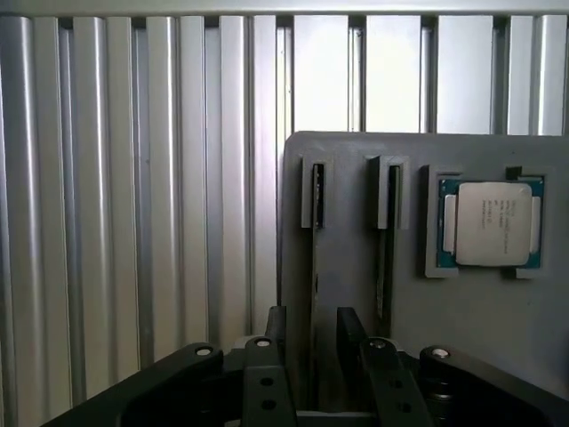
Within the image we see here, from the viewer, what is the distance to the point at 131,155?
196 mm

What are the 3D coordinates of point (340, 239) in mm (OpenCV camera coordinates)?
(31, 12, 191)

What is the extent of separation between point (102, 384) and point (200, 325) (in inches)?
2.63

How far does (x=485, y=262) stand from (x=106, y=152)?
21.3cm

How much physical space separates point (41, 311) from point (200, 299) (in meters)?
0.09

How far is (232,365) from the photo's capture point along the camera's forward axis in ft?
0.33

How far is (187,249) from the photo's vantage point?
0.651 ft

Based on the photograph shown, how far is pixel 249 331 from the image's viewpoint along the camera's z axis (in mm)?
200

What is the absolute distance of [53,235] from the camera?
0.20m

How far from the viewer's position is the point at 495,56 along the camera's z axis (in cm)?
19.6

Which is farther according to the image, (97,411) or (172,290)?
(172,290)

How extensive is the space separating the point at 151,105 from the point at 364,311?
0.541 feet

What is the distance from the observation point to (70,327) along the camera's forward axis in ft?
0.66

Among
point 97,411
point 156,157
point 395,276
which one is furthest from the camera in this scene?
point 156,157

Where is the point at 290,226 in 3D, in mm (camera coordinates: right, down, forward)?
(4, 5, 194)

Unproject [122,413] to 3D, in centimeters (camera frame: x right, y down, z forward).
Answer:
(-3.4, 4.1, 7.3)

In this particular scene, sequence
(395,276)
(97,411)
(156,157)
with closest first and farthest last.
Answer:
1. (97,411)
2. (395,276)
3. (156,157)

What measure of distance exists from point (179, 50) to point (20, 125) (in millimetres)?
99

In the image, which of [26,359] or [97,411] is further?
[26,359]

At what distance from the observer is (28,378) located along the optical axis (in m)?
0.20

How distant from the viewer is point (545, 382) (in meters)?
0.19

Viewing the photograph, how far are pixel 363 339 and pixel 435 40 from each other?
0.17m
